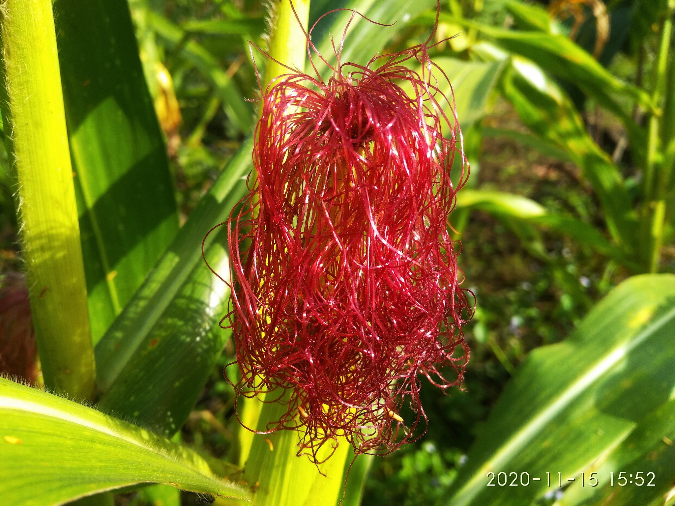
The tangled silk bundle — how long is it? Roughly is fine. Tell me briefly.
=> 0.12 m, roughly.
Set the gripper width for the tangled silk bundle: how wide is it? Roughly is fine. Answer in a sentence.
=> That'd be about 0.07 m.
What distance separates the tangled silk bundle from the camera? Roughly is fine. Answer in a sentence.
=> That's 0.19 m.
